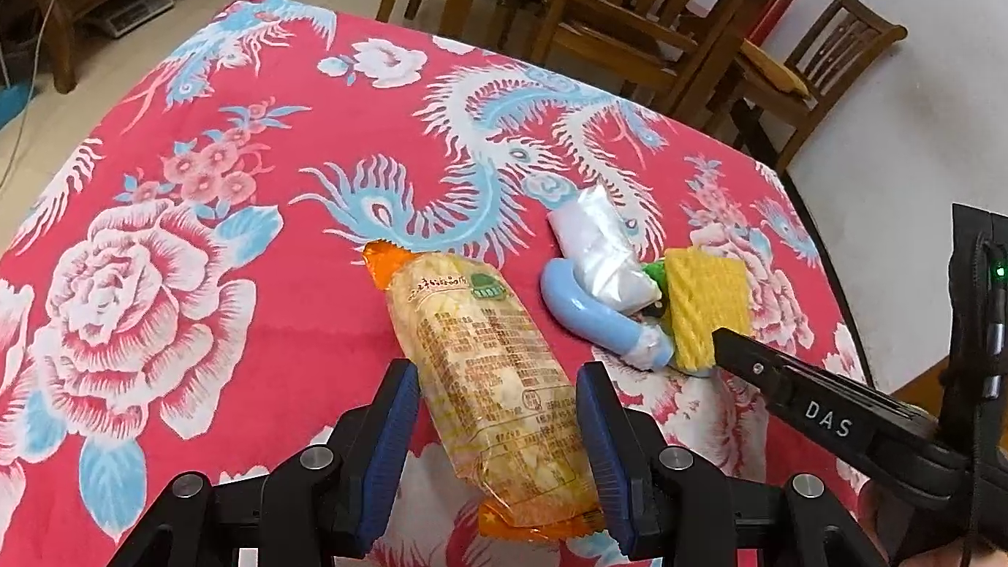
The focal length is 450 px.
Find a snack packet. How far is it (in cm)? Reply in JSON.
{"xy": [501, 402], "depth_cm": 11.6}
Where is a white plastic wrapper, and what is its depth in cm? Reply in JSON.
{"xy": [586, 225], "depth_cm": 22.1}
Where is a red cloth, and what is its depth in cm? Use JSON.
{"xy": [184, 307], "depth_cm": 15.1}
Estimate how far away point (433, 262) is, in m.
0.140
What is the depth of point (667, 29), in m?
0.858
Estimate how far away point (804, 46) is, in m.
1.372
